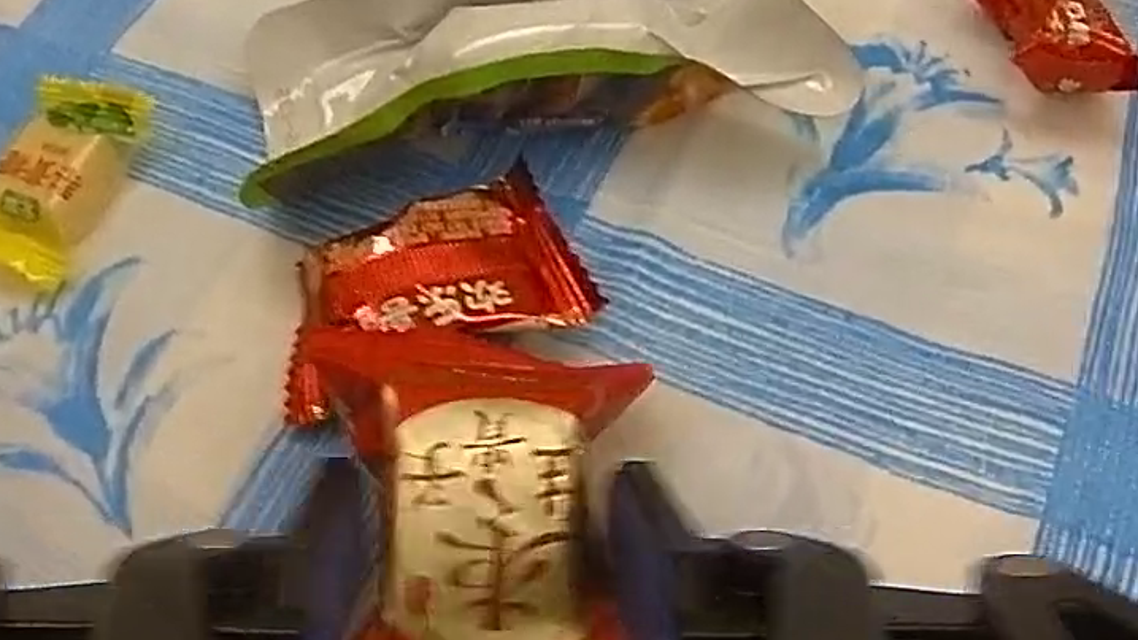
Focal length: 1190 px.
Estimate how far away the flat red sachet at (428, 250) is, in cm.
19.8
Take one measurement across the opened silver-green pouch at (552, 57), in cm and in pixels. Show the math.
Actual span ≈ 11.2 cm
Opposite edges: (256, 102), (825, 17)
Apparent span = sqrt((825 - 256)^2 + (102 - 17)^2) = 575 px
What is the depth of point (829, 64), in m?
0.20
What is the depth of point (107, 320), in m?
0.21
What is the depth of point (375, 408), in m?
0.15
